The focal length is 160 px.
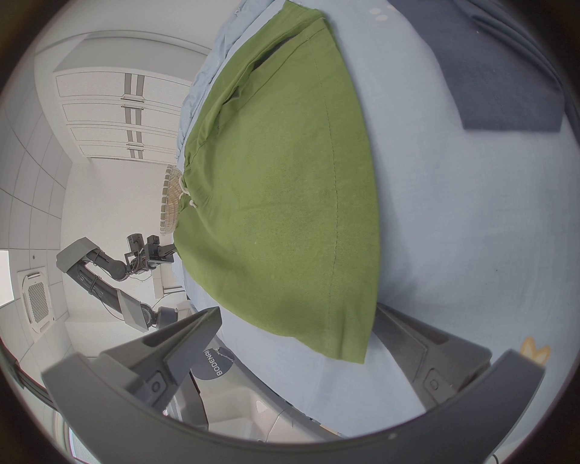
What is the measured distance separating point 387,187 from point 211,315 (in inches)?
4.54

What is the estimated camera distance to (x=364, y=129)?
0.07 metres

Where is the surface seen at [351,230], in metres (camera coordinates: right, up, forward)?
(0.032, 0.001, 0.079)

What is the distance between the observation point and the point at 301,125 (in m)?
0.10

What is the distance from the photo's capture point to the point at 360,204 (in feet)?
0.25

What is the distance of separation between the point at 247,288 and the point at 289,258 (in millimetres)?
53

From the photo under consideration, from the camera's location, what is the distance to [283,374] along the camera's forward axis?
11.9 centimetres

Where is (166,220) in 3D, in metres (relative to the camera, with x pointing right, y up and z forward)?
(-0.423, 0.040, 0.458)

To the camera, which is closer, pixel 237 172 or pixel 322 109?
pixel 322 109

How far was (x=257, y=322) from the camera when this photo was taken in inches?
4.39

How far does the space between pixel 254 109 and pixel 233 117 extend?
65mm

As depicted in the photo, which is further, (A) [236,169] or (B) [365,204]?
(A) [236,169]

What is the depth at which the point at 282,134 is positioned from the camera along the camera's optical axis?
117 millimetres

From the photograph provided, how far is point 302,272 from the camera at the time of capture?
10.1 centimetres

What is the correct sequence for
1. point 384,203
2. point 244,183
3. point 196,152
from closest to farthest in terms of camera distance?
point 384,203 < point 244,183 < point 196,152

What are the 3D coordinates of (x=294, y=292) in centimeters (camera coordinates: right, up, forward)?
(0.3, -4.1, 10.4)

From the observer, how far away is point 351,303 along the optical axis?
0.250ft

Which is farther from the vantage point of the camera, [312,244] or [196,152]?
[196,152]

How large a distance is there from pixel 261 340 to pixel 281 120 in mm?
210

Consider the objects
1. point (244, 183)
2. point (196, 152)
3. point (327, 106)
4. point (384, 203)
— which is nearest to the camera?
point (384, 203)

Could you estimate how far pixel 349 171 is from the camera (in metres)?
0.08
